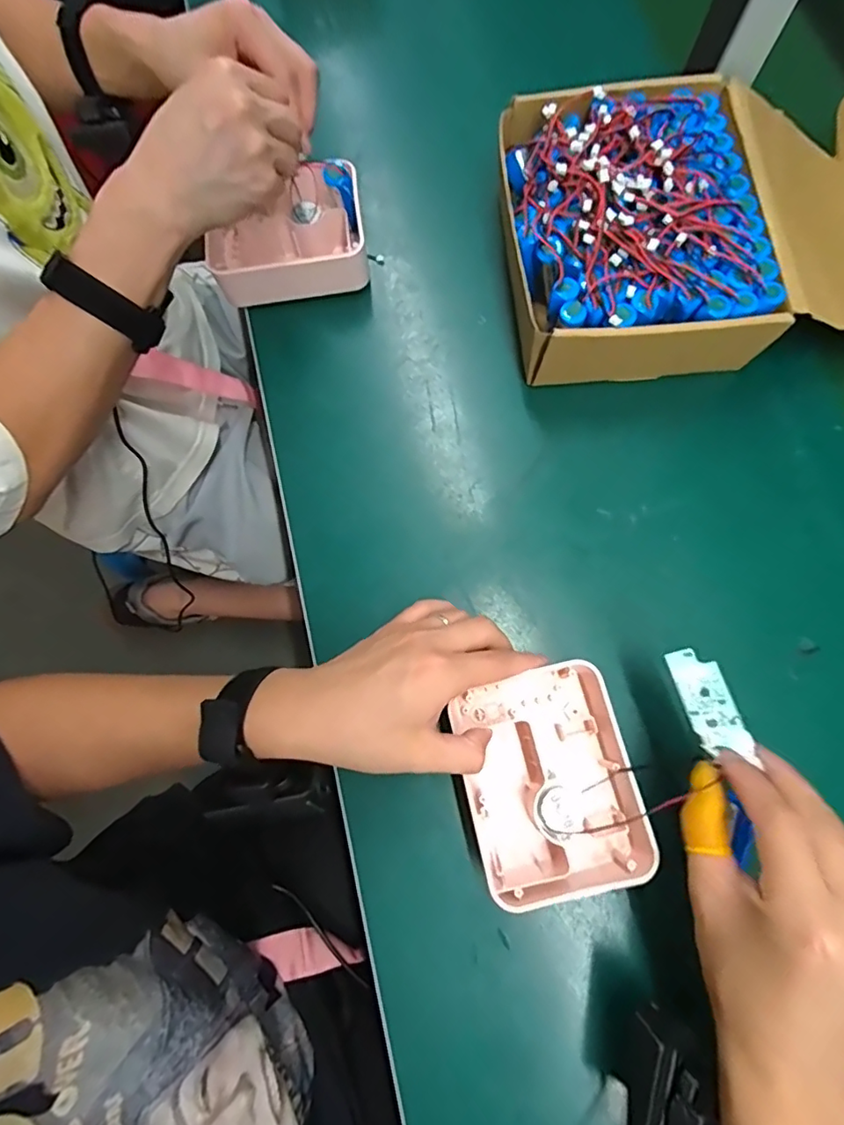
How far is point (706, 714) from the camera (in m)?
0.286
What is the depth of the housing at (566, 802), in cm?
33.3
